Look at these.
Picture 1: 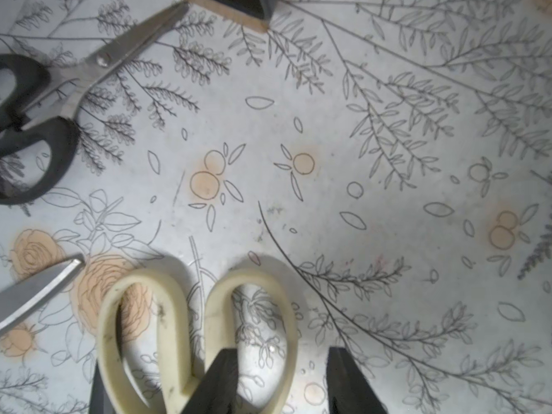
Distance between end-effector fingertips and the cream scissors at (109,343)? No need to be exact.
83 mm

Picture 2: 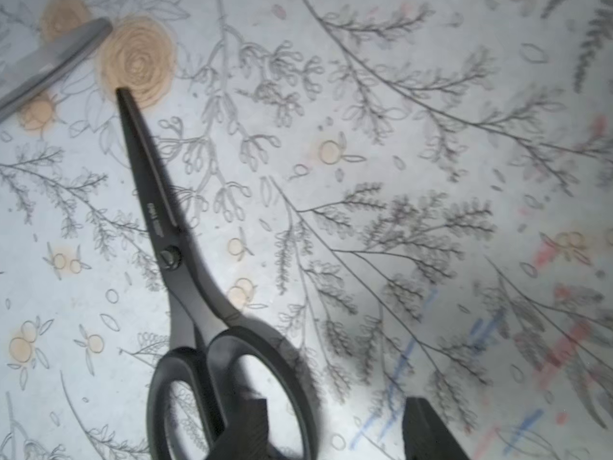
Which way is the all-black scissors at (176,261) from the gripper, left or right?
left

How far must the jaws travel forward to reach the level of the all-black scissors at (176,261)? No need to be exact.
53 mm

